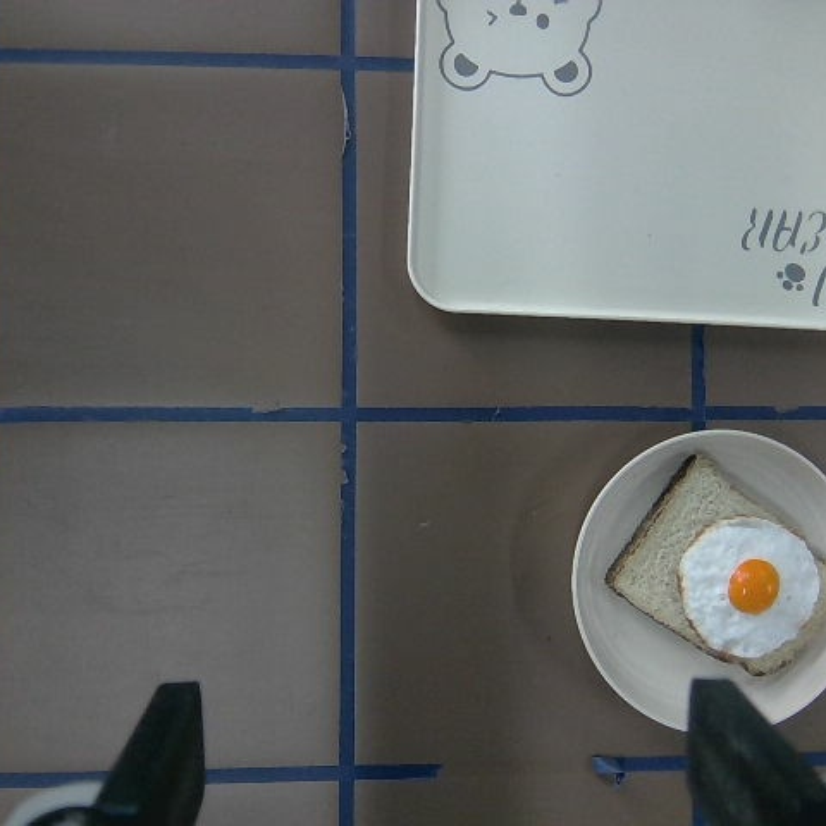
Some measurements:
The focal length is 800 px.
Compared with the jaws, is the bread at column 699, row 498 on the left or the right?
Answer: Going by the photo, right.
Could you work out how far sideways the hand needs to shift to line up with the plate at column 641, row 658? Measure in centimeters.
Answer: About 16.1 centimeters to the right.
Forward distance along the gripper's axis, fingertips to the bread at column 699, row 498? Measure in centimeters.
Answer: About 36.4 centimeters along the axis.
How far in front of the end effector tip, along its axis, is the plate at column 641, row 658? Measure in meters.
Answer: About 0.359 meters along the axis.
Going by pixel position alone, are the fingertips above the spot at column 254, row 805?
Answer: Yes.
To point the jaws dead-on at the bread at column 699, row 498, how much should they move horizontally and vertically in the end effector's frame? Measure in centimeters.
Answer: Move 19.7 centimeters to the right and 3.7 centimeters down.
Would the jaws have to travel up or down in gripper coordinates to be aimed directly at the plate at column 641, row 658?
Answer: It's down.
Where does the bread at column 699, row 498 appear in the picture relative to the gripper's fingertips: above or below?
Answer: In the picture, the bread at column 699, row 498 is above the gripper's fingertips.
